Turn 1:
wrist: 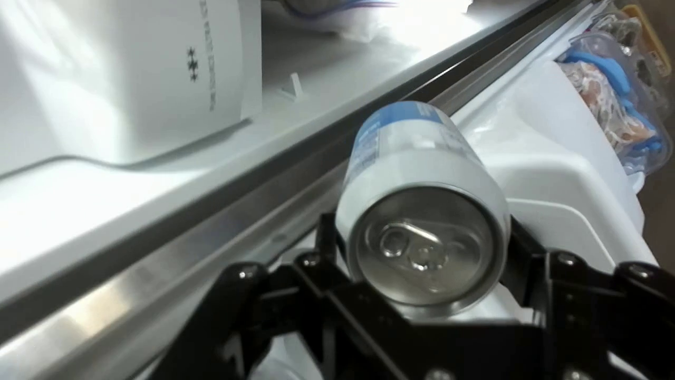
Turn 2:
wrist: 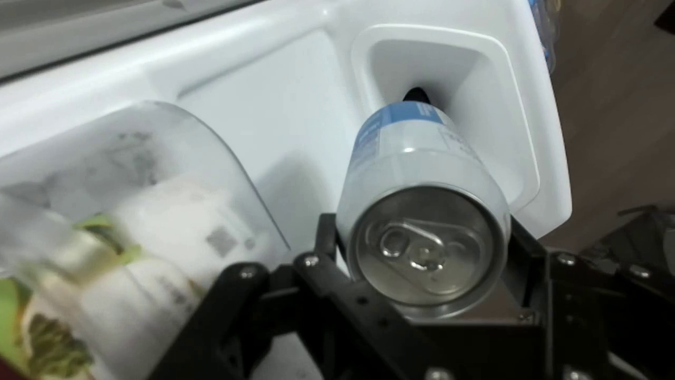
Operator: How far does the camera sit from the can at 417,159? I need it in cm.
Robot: 14.7 cm
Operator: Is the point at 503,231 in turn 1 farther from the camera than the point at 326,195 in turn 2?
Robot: No
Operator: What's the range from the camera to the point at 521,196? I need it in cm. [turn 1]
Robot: 31.7 cm
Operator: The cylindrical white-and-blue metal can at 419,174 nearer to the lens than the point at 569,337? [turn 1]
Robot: No
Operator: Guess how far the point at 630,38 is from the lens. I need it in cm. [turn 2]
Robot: 139.7 cm
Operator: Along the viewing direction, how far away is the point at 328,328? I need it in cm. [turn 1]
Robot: 10.1 cm
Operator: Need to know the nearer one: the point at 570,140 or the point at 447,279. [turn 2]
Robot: The point at 447,279
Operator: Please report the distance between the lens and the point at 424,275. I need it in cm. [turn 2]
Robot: 14.9 cm
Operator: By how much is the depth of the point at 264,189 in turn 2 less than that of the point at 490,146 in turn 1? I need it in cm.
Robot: 5.4 cm
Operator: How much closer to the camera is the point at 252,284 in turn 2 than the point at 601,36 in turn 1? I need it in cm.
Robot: 74.6 cm
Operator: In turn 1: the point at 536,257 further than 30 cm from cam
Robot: No
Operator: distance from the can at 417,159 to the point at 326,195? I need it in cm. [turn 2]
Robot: 18.9 cm
